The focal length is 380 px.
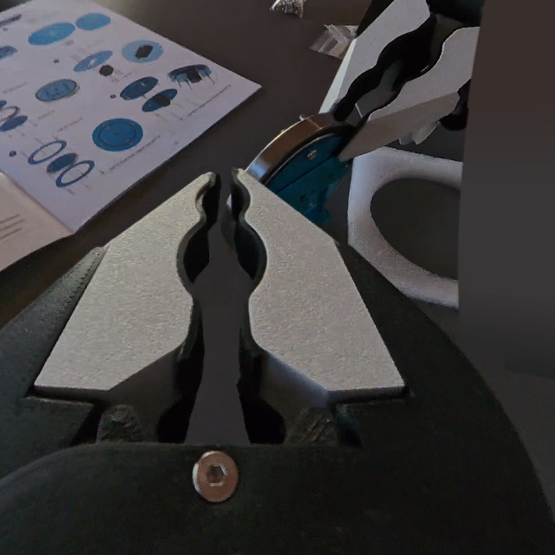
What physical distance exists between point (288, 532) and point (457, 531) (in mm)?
20

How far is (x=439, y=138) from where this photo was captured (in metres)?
0.32

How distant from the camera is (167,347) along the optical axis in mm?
72

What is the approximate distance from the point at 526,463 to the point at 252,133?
27.9 cm

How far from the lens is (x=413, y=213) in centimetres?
28.3

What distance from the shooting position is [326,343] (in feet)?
0.25

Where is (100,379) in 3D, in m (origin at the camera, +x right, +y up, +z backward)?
(-0.031, -0.017, -0.067)

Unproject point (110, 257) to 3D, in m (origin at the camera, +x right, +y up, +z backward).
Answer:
(-0.041, 0.005, -0.089)

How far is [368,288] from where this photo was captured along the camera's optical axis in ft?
0.29

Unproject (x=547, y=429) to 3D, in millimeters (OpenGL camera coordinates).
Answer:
(132, -71, -230)

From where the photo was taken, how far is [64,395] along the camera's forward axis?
0.07m

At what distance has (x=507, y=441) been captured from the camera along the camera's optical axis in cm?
6.8

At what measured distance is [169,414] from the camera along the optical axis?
0.20 m

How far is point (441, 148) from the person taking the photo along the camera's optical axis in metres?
0.32
